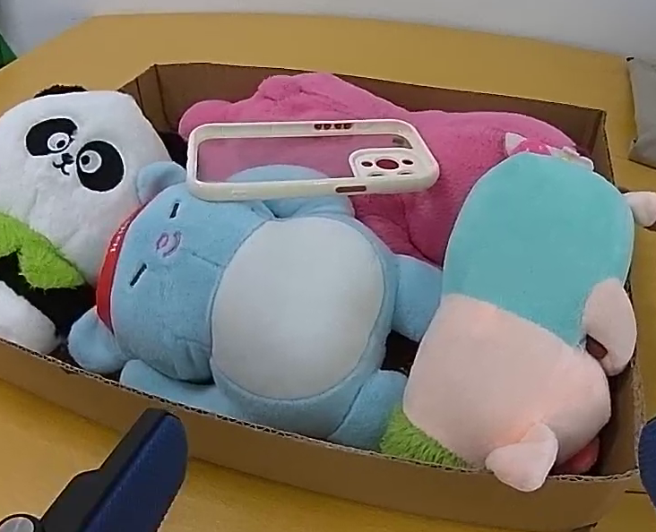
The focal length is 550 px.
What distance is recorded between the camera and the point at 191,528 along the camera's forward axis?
26.8 centimetres

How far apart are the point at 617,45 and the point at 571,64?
0.446 ft

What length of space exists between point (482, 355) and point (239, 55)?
675 mm

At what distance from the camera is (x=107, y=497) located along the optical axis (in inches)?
3.21

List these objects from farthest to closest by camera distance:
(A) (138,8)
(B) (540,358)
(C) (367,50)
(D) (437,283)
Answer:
1. (A) (138,8)
2. (C) (367,50)
3. (D) (437,283)
4. (B) (540,358)

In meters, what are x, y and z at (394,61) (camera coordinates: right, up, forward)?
(0.090, 0.292, 0.744)

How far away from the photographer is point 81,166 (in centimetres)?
32.3

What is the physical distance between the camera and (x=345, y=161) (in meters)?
0.340

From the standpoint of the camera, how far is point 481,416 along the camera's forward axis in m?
0.225

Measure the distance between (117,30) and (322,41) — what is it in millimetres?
440

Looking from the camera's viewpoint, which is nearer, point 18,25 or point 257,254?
point 257,254

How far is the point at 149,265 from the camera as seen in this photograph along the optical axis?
0.907 feet

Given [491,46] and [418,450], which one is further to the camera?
[491,46]

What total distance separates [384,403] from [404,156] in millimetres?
158

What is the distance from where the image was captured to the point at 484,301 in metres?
0.244

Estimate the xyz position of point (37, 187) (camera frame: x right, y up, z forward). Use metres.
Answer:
(-0.186, 0.047, 0.312)

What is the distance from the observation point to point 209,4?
971 millimetres

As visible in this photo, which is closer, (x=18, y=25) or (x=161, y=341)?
(x=161, y=341)

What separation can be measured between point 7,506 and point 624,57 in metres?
0.997

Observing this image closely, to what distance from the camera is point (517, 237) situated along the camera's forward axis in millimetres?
245

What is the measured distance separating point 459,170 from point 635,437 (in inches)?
7.66

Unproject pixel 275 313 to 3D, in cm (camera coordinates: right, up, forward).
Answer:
(-2.5, -2.3, 26.2)

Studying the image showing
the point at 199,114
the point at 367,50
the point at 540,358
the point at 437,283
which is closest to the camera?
the point at 540,358
